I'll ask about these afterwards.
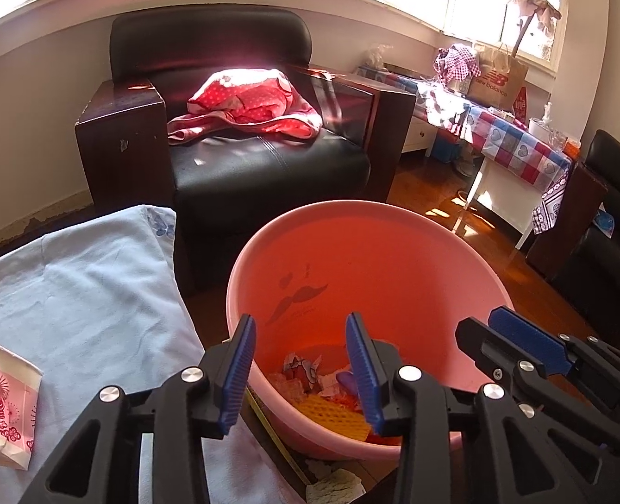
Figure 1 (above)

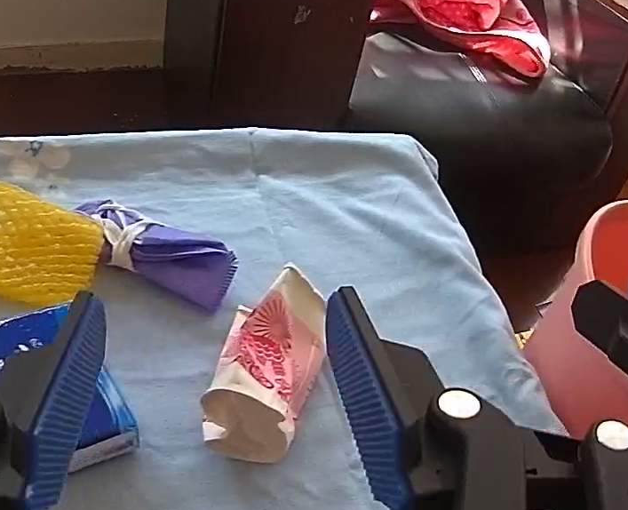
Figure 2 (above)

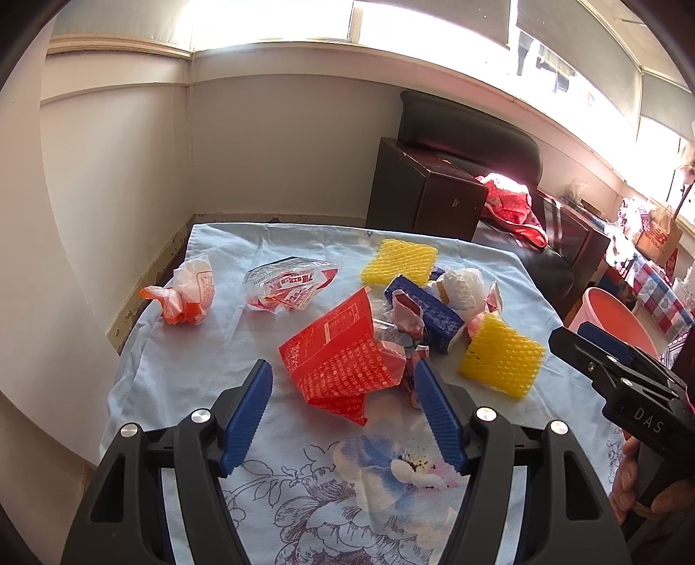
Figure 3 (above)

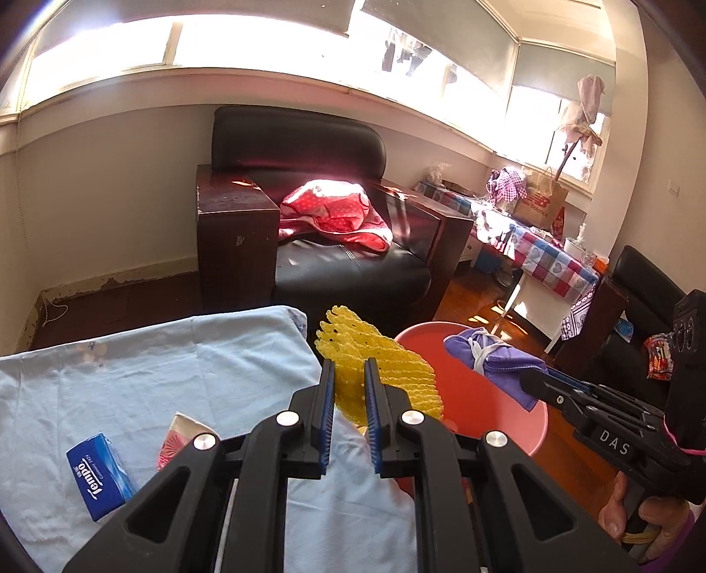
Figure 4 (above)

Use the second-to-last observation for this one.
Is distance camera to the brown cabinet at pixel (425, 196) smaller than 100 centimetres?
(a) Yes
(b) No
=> a
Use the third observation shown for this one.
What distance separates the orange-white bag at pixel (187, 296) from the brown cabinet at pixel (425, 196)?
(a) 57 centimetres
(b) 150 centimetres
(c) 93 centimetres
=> a
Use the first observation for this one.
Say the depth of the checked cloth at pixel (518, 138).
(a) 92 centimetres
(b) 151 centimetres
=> a
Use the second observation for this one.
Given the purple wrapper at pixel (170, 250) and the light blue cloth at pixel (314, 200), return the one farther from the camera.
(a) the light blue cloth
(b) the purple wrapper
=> a
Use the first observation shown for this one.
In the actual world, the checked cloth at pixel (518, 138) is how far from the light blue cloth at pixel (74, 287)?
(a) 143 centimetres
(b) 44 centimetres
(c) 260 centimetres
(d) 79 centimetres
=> a
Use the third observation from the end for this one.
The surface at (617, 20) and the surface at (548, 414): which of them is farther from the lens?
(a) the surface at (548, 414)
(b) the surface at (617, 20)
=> b
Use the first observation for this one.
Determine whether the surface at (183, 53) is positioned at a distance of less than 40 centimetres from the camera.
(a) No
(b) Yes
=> a
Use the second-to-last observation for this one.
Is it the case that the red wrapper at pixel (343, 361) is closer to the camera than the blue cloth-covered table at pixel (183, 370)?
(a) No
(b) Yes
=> b
